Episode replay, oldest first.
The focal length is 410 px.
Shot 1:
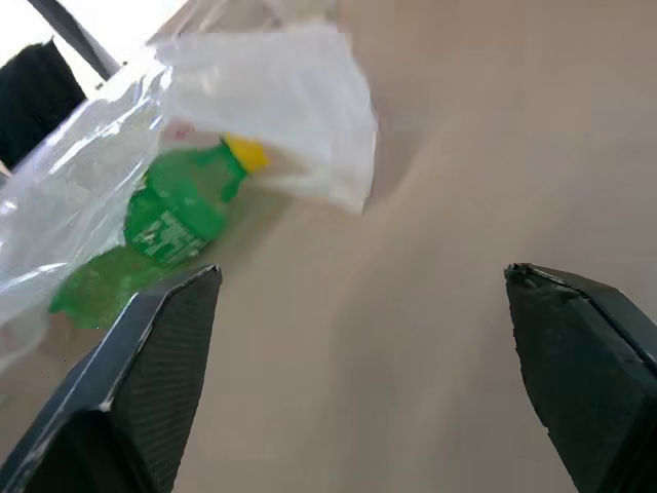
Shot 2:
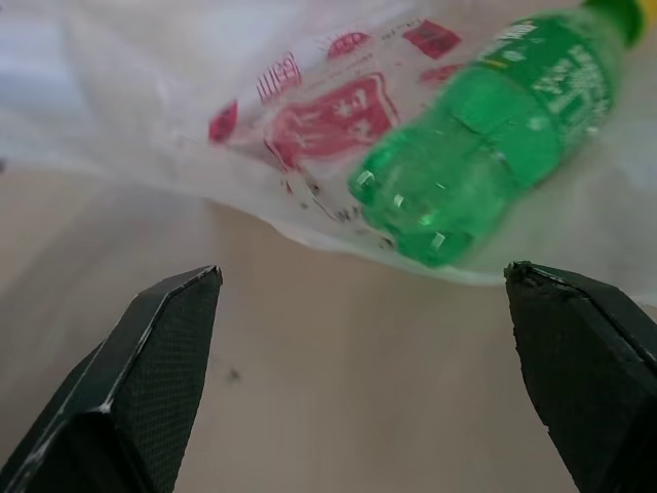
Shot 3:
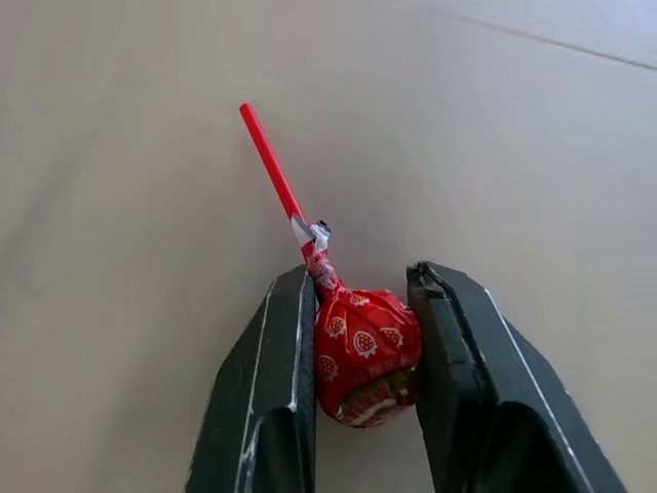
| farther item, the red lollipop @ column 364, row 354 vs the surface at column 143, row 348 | The surface at column 143, row 348 |
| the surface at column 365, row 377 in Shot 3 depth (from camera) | 74 millimeters |
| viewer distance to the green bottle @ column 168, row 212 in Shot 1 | 225 millimeters |
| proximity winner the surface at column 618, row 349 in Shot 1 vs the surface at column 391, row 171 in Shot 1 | The surface at column 618, row 349 in Shot 1 |
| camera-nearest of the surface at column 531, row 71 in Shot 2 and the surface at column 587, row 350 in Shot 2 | The surface at column 587, row 350 in Shot 2 |
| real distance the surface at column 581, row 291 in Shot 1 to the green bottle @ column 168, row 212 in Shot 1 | 203 millimeters |
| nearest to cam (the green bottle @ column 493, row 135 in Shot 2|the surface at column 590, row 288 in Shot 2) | The surface at column 590, row 288 in Shot 2 |
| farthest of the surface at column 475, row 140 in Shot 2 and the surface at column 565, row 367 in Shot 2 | The surface at column 475, row 140 in Shot 2 |
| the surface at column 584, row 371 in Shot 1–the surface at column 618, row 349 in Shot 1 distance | 8 millimeters |
